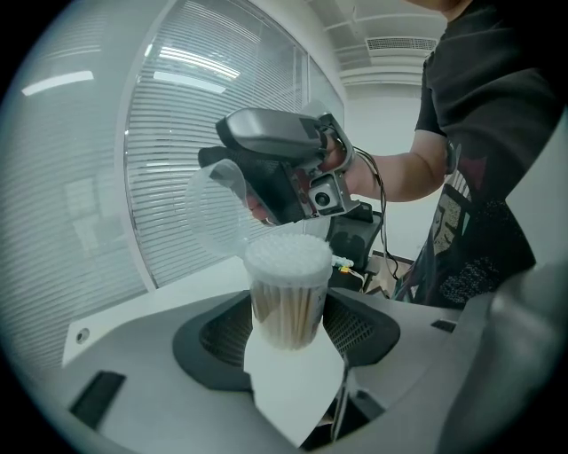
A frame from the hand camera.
what is distance of point (x=296, y=186) to the camera
Use metres. Answer in JSON. -> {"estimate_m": 0.152}
Check whether the distance from the camera to point (x=361, y=155) exceeds 0.34m. Answer in JSON. -> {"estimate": false}
Measure point (x=296, y=186) to point (x=165, y=191), straight line. Use metres. Answer in JSON. -> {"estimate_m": 0.470}
What is the distance between the camera and point (x=303, y=224), in metres? Answer in JSON. -> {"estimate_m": 1.168}
More than 3m between the camera and point (x=395, y=135)? Answer in JSON. -> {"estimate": false}
Judging from the image, how far is point (x=260, y=211) from point (x=395, y=135), in metres? Answer in JSON. -> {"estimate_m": 2.303}
